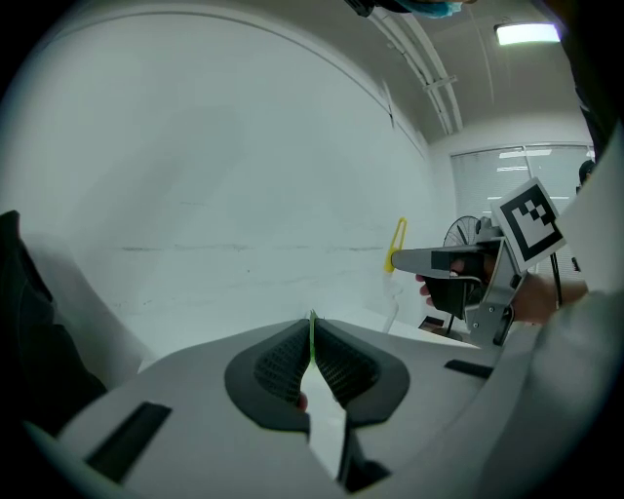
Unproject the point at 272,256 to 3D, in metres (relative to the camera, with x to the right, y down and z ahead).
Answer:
(-0.117, 0.025, 0.431)

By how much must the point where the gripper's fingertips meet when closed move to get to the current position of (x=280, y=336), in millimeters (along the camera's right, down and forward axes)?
(-26, -1, -31)

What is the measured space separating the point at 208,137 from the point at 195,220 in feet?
0.767

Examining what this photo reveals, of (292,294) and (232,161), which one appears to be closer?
(232,161)

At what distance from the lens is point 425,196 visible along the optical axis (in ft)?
4.495

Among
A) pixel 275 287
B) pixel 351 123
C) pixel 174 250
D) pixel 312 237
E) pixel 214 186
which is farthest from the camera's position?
pixel 351 123

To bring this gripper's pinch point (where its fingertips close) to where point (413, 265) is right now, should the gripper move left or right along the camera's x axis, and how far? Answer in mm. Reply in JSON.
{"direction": "right", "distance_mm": 113}

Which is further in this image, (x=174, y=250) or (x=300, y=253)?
(x=300, y=253)

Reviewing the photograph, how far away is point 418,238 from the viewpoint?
1.209m

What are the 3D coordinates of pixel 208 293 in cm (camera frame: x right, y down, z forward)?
(-27.1, 11.9, 33.2)

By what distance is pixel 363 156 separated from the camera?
66.8 cm

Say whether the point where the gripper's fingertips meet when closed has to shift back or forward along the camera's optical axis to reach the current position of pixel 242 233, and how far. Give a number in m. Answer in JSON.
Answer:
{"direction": "forward", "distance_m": 0.267}

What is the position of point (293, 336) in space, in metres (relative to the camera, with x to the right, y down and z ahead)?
(-0.011, 0.056, 0.085)

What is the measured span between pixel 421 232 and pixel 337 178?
1.208 metres

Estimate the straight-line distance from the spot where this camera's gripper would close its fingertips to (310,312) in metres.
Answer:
0.455

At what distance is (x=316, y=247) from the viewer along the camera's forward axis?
1.713 feet

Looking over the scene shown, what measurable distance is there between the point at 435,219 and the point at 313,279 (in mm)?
2140

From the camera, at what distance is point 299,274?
19.26 inches

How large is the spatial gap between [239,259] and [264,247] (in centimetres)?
8.0

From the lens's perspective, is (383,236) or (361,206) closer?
(361,206)

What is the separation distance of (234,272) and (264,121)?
482 millimetres

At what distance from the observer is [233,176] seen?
35.0 cm

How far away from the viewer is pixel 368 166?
69.1 centimetres

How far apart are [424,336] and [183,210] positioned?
873 mm

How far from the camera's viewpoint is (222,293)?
354 mm

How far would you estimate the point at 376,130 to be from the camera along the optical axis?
76.0 cm

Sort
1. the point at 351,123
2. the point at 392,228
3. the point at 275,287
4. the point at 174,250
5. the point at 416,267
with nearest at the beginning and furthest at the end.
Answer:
the point at 416,267 → the point at 174,250 → the point at 275,287 → the point at 351,123 → the point at 392,228
